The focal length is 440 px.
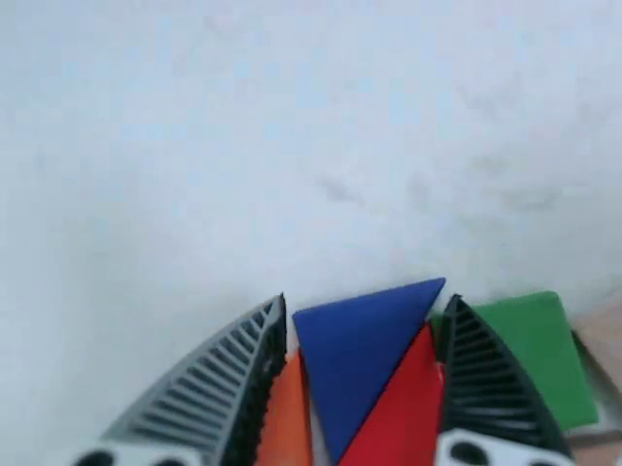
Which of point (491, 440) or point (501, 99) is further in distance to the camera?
point (501, 99)

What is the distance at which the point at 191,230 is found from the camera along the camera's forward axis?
15.0cm

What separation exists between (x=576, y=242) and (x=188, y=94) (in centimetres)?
12.8

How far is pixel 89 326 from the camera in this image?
0.161 metres

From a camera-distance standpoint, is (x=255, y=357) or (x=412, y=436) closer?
(x=255, y=357)

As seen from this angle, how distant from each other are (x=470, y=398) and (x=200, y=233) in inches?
3.87

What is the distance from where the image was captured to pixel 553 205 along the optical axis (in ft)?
0.396

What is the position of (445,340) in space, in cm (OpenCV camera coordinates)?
(3.3, 2.7, 11.0)

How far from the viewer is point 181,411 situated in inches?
3.34

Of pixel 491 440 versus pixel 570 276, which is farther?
pixel 570 276

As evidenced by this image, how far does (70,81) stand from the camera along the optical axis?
0.162m

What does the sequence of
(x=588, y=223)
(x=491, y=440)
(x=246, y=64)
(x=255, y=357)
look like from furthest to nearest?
1. (x=246, y=64)
2. (x=588, y=223)
3. (x=255, y=357)
4. (x=491, y=440)

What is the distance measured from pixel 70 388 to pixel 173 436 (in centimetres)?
10.8

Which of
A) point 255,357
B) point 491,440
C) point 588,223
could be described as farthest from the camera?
point 588,223

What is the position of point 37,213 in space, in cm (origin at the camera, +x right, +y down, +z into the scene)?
(-10.4, -0.8, 16.7)

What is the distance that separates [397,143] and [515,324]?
0.060 m

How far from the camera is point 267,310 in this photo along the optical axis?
0.383 ft

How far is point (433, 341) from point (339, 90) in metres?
0.079

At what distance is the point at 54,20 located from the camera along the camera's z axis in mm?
163

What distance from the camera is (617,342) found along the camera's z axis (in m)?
0.112

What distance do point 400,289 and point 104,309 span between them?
0.107 metres

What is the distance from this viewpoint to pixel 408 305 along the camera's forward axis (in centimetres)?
12.0

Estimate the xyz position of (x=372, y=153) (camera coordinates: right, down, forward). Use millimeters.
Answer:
(19, -24, 134)
